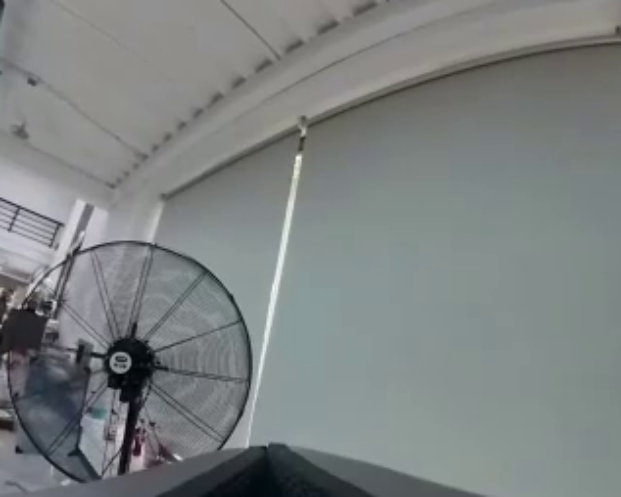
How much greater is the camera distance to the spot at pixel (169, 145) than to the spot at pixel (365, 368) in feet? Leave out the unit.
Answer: 4.7
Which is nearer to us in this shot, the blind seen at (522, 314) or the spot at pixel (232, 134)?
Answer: blind seen at (522, 314)
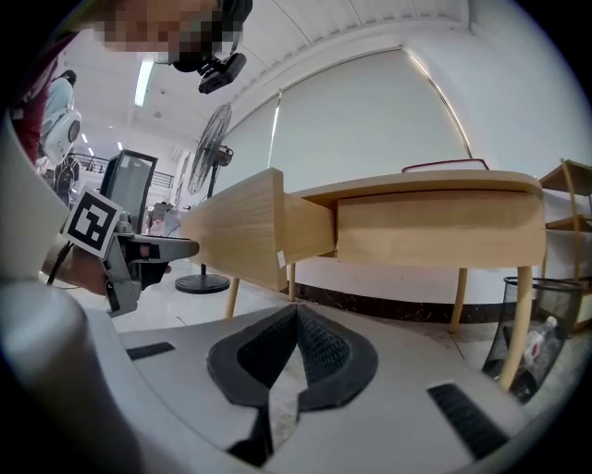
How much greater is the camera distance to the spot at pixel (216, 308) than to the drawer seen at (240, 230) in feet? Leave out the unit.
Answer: 1.5
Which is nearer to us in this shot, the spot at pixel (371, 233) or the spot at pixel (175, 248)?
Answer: spot at pixel (175, 248)
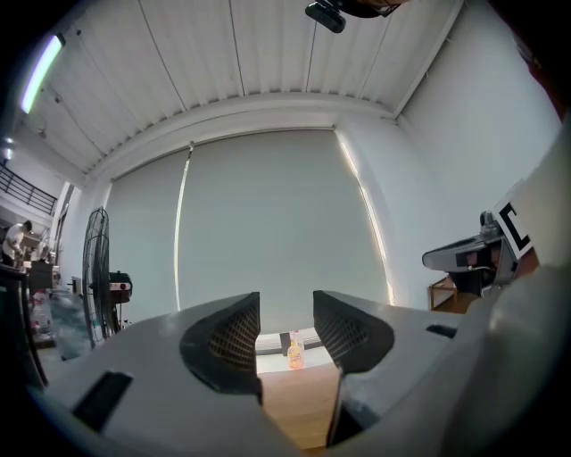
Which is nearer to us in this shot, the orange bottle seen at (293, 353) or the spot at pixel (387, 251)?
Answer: orange bottle seen at (293, 353)
